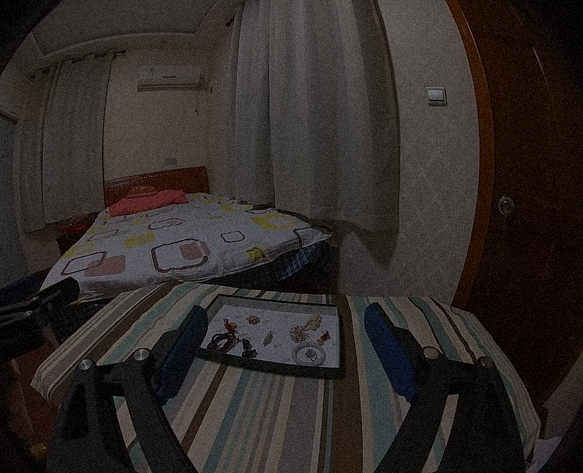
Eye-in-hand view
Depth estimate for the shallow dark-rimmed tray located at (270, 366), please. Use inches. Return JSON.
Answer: {"estimate_in": 15.0}
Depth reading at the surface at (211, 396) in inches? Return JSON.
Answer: {"estimate_in": 12.8}
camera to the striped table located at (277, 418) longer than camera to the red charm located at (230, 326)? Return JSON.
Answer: {"estimate": false}
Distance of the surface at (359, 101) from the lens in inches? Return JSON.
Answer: {"estimate_in": 29.4}
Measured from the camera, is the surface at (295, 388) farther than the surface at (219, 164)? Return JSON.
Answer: {"estimate": false}
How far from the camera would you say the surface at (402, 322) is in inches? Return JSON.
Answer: {"estimate_in": 19.5}
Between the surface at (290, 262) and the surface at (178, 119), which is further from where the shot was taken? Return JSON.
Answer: {"estimate": "surface at (178, 119)"}
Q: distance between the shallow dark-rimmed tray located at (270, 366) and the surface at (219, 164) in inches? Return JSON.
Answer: {"estimate_in": 97.8}
